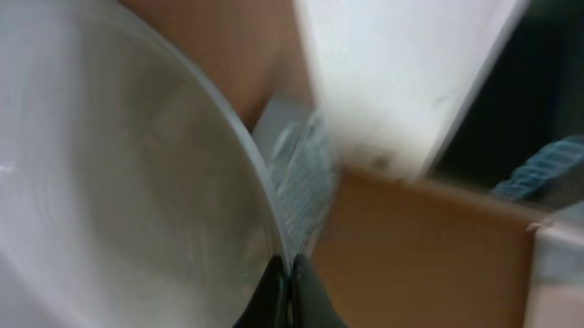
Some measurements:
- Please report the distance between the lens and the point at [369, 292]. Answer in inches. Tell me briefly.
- The range from the camera to the point at [369, 292] is 36.0in.
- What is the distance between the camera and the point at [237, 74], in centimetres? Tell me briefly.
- The distance between the lens and the point at [237, 74] is 50.3cm.
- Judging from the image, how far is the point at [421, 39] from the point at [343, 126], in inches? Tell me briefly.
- The segment joining the point at [421, 39] and the point at [343, 126] has a length of 17.1in.
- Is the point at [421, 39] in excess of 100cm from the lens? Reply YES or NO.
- NO
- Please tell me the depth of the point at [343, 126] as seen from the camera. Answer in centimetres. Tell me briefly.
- The range from the camera to the point at [343, 126] is 97.6cm.
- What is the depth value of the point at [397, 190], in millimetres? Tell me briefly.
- Relative to the camera, the point at [397, 190] sits at a depth of 1057mm.
